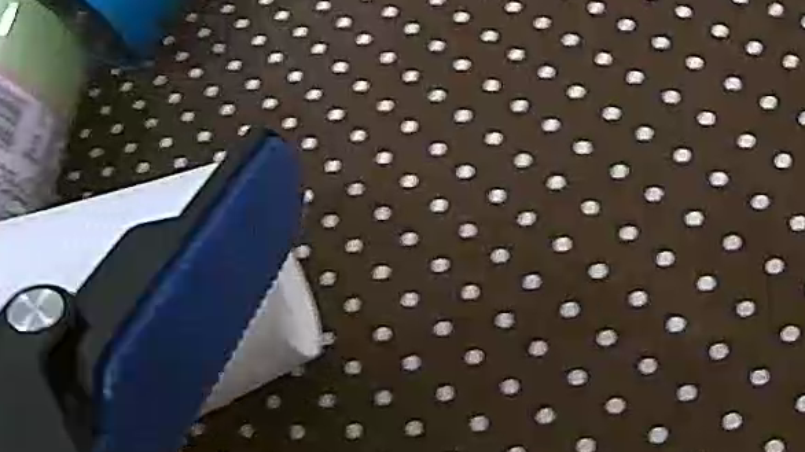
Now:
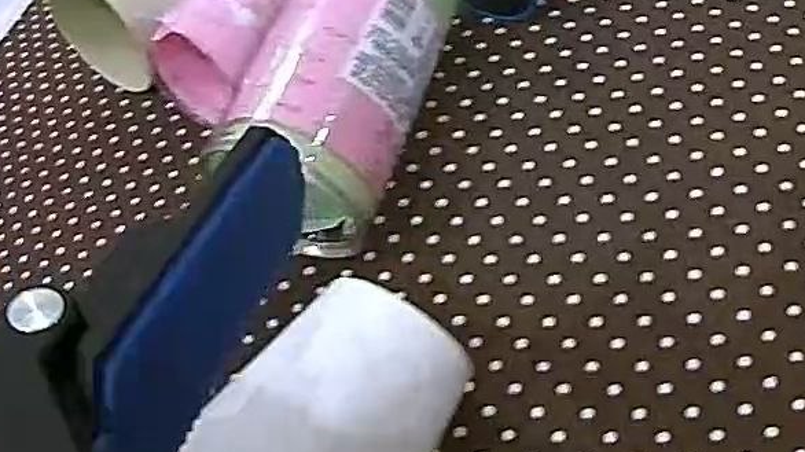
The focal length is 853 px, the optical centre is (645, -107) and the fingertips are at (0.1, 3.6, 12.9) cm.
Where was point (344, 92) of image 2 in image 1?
out of view
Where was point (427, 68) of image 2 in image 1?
[53, 163]
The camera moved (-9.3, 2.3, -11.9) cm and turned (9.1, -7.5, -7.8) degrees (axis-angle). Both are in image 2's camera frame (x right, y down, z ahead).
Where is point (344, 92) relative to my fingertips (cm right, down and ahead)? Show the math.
In image 1: out of view, so can't triangulate
Depth ≈ 28.4 cm
Right of the camera ≈ -10.7 cm
Down from the camera ≈ 7.1 cm
From the fingertips = (right, down, depth) − fingertips = (-10.7, 7.1, 28.4) − (0.1, 3.6, 12.9) = (-10.8, 3.5, 15.5) cm
If I closed now, would that point be between the fingertips? no
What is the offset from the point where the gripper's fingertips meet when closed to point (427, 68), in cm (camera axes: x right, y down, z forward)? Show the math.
In image 1: (53, 163)
Lens distortion: too large to triangulate
Depth ≈ 33.0 cm
Right of the camera ≈ -8.8 cm
Down from the camera ≈ 7.0 cm
From the fingertips = (right, down, depth) − fingertips = (-8.8, 7.0, 33.0) − (0.1, 3.6, 12.9) = (-8.9, 3.4, 20.1) cm
If I closed now, would that point be between the fingertips? no
